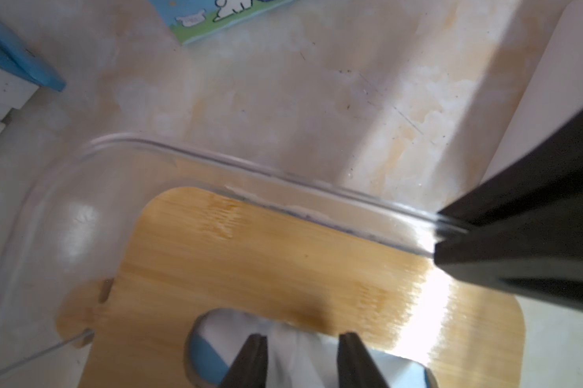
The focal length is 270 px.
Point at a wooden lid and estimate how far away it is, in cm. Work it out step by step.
Position in the image: (266, 261)
Opposite edges: (61, 313), (521, 313)
Apparent size = 521 − 61 = 460 px
True size ≈ 17.8 cm
Depth = focal length × true size / apparent size = 270 × 17.8 / 460 = 10.4 cm
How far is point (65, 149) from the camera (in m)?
0.169
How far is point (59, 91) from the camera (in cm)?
16.9
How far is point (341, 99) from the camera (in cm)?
17.6
